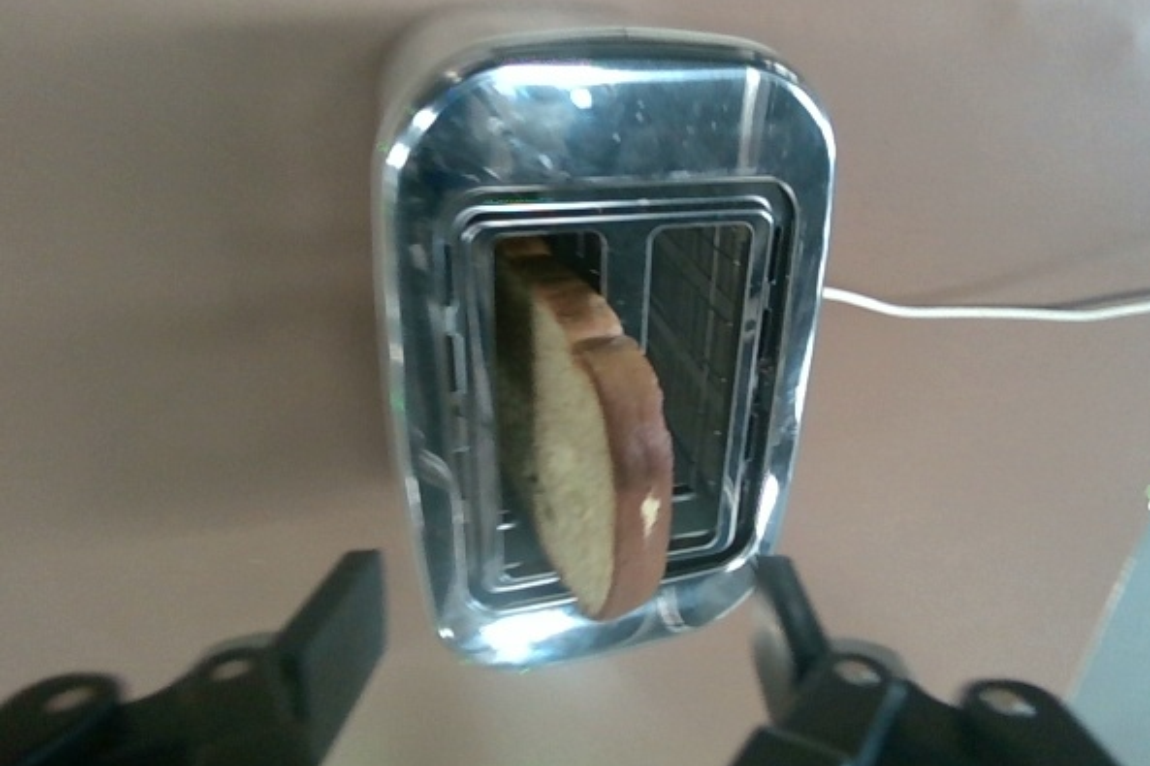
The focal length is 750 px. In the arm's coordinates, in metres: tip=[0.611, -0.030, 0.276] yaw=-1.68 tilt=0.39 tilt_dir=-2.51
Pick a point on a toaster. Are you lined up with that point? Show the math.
Toaster: pixel (666, 156)
Where the gripper would land: (505, 365)
Gap right in the picture ≈ 0.053 m
Gap up in the picture ≈ 0.071 m
Picture right, in the arm's axes = (cos(yaw), sin(yaw)) = (cos(-1.68), sin(-1.68)) = (-0.109, -0.994)
Picture up, in the arm's axes = (-sin(yaw), cos(yaw)) = (0.994, -0.109)
Move = gap right × picture right + gap up × picture up = 0.053 × (-0.109, -0.994) + 0.071 × (0.994, -0.109) = (0.065, -0.060) m
Goal = tip + move = (0.611, -0.030) + (0.065, -0.060) = (0.676, -0.090) m
Length of the move = √(0.065² + (-0.060)²) = 0.088 m
Lined up (within 0.02 m)? 0.088 ≥ 0.02, so no
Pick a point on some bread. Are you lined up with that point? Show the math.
Bread: pixel (584, 433)
Where the gripper would land: (505, 365)
Gap right in the picture ≈ 0.016 m
Gap up in the picture ≈ -0.003 m
Picture right, in the arm's axes = (cos(yaw), sin(yaw)) = (cos(-1.68), sin(-1.68)) = (-0.109, -0.994)
Picture up, in the arm's axes = (-sin(yaw), cos(yaw)) = (0.994, -0.109)
Move = gap right × picture right + gap up × picture up = 0.016 × (-0.109, -0.994) + (-0.003) × (0.994, -0.109) = (-0.005, -0.016) m
Goal = tip + move = (0.611, -0.030) + (-0.005, -0.016) = (0.606, -0.046) m
Length of the move = √((-0.005)² + (-0.016)²) = 0.017 m
Lined up (within 0.02 m)? 0.017 < 0.02, so yes
